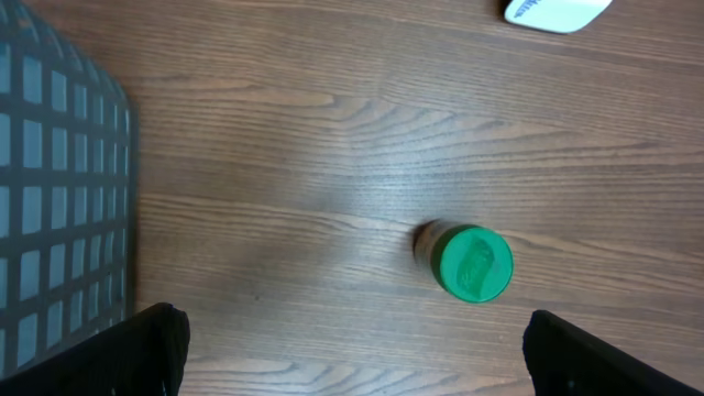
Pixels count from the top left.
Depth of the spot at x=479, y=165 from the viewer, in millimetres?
about 387 mm

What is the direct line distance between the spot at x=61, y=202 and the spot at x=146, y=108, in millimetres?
about 165 mm

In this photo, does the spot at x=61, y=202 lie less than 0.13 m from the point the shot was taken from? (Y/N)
N

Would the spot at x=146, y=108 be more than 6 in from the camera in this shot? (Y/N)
Y

